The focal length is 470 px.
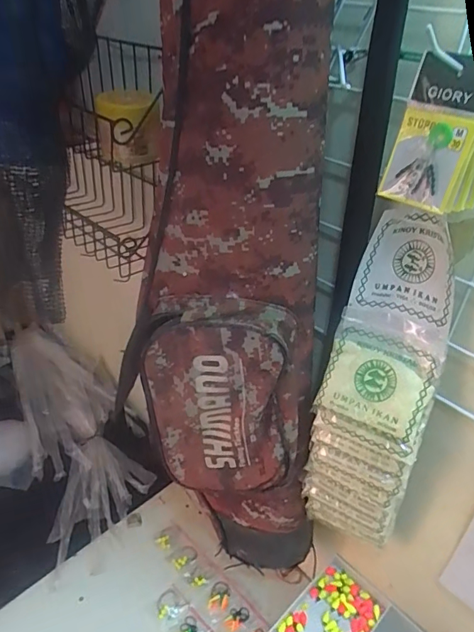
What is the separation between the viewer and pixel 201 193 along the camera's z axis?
38.9 centimetres

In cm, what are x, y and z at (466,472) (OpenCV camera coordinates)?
(22.2, 15.1, 45.1)

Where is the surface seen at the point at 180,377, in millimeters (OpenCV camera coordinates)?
(-54, 60, 450)

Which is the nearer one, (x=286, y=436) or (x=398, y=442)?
(x=398, y=442)

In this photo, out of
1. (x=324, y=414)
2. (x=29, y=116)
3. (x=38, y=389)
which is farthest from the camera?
(x=38, y=389)

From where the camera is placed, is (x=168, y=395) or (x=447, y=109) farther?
(x=168, y=395)

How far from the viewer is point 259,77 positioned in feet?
1.122

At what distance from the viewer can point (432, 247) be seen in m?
0.384

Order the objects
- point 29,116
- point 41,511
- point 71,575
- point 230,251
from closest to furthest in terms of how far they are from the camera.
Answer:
point 230,251
point 29,116
point 71,575
point 41,511

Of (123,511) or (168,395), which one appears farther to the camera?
(123,511)

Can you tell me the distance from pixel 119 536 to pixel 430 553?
18.44 inches

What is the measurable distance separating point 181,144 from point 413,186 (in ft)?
0.627

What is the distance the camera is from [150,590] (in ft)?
2.229

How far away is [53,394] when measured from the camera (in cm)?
89.2

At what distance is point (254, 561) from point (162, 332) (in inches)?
14.62

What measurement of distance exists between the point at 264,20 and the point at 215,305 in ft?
0.738

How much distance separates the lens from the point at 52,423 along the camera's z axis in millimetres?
868

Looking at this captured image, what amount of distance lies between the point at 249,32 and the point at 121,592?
0.719m

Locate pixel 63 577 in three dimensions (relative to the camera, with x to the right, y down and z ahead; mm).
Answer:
(-254, 383, 682)

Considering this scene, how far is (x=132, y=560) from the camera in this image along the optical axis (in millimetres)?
711

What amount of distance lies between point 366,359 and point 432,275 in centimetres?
9.6

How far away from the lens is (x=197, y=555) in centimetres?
72.1

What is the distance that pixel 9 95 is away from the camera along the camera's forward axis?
1.833 ft
